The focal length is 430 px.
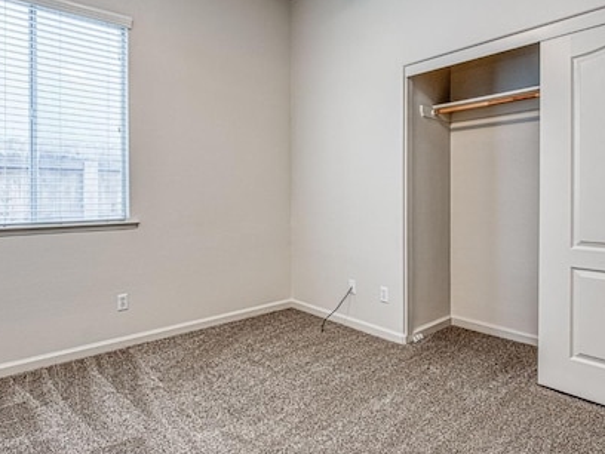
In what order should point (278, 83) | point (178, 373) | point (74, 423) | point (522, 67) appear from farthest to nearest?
point (278, 83), point (522, 67), point (178, 373), point (74, 423)

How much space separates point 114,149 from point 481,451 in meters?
2.76

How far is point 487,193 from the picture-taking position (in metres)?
3.49

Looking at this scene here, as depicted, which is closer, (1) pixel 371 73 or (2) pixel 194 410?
(2) pixel 194 410

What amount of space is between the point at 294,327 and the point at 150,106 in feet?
6.89

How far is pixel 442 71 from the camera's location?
3.46 meters

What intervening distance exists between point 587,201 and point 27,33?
133 inches

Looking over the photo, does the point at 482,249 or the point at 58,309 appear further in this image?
the point at 482,249

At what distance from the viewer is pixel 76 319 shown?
2.77 meters

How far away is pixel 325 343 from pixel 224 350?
29.7 inches

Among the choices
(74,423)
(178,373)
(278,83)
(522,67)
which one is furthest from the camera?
(278,83)

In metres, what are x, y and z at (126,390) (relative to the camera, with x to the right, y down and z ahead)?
(-1.01, 0.93, 2.40)

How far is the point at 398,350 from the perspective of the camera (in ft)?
10.3

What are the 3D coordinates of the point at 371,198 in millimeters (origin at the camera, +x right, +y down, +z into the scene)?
(525, -233, 3397)

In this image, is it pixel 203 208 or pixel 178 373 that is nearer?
pixel 178 373

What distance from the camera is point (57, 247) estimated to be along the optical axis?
2656mm

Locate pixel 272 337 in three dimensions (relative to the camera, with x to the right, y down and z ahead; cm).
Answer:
(-25, 85, 334)

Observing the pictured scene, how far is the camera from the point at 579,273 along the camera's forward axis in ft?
8.09

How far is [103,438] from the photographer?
1.94 metres

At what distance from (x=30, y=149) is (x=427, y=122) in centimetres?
282

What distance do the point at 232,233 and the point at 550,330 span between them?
2.33 metres

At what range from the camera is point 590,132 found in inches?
93.0

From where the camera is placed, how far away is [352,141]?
11.5 ft
